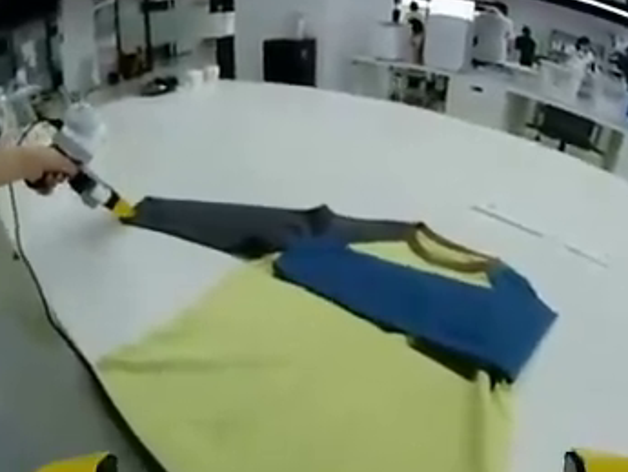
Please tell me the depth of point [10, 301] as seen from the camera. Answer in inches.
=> Approximately 16.2 in.
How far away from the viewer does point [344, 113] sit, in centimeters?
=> Roughly 111.4 cm.
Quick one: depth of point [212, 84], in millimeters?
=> That's 1619 mm.
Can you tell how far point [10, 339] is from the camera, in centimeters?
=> The camera is 35.4 cm from point [10, 339].
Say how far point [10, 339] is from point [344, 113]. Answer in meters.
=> I'd say 1.011 m.
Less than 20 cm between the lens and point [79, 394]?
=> nope
